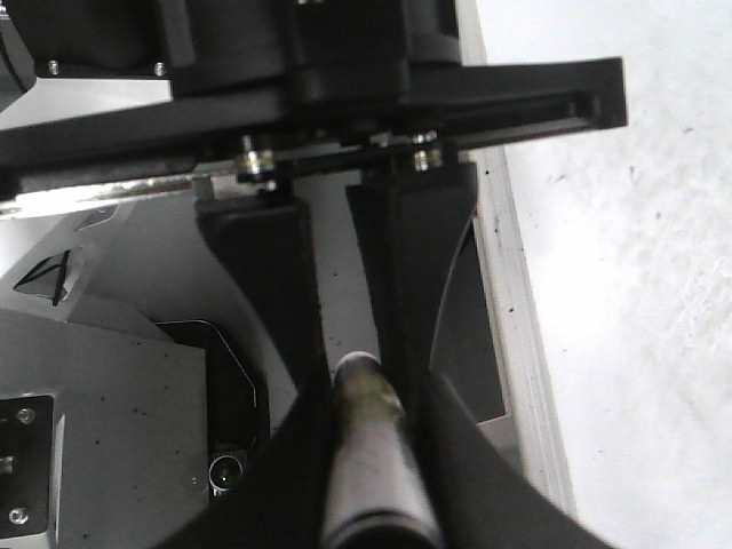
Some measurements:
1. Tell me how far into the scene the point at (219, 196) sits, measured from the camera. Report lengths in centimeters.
11.6 cm
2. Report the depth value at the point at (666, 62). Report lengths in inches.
10.3 in
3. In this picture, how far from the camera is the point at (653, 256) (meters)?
0.246 m
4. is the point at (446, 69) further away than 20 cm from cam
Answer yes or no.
No
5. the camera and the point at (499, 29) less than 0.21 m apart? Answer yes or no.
No
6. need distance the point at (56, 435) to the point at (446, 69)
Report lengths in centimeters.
51.0 cm
